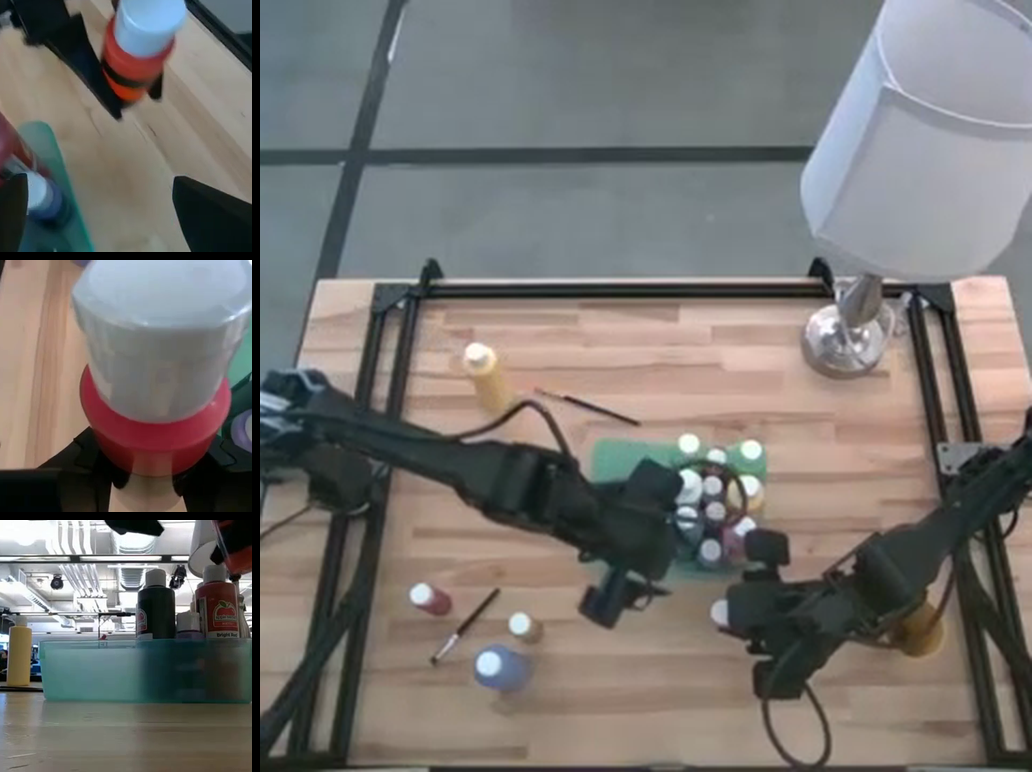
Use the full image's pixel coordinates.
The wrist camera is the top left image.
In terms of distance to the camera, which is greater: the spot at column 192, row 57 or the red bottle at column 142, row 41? The spot at column 192, row 57
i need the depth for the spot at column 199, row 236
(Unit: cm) 9.2cm
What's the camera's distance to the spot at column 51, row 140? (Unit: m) 0.320m
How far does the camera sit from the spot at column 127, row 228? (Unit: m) 0.278m
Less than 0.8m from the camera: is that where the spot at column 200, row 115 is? Yes
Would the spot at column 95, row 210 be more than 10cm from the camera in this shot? Yes
